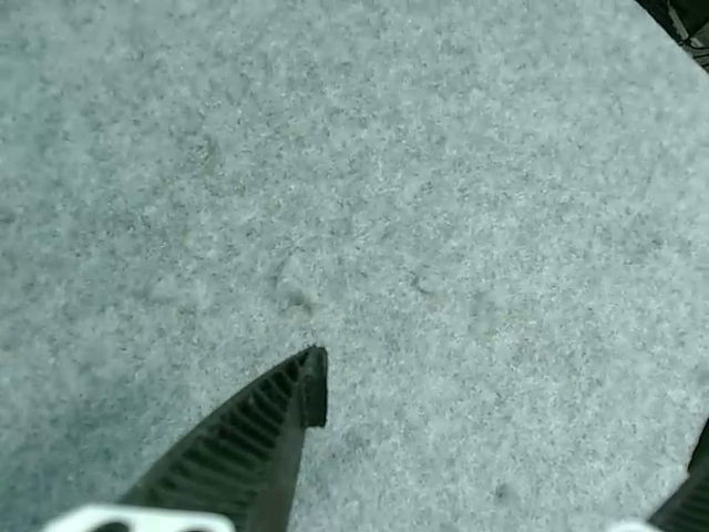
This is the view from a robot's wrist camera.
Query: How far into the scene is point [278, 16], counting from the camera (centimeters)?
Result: 23.6 cm.
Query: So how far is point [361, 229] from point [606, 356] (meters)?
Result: 0.120 m.
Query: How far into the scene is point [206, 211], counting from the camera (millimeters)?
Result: 198 mm.
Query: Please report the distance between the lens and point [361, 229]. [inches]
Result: 8.4 in.
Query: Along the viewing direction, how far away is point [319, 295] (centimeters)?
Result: 19.9 cm.
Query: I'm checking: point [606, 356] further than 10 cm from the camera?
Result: Yes.
